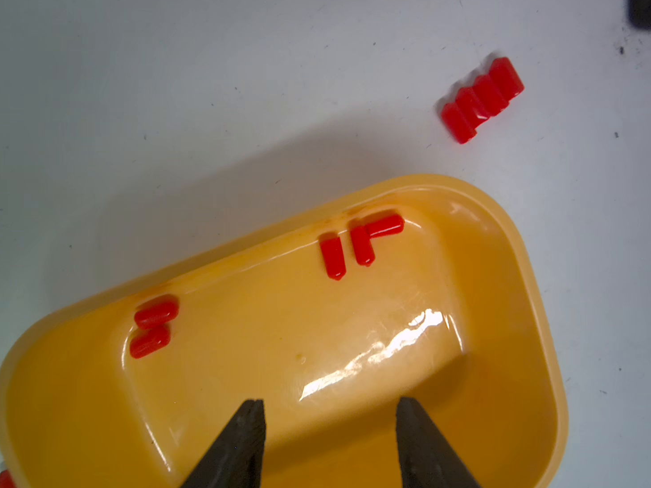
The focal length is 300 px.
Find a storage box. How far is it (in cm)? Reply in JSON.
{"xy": [235, 372], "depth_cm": 19.5}
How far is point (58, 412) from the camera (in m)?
0.155
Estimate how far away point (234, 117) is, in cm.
18.3
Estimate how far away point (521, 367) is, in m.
0.159
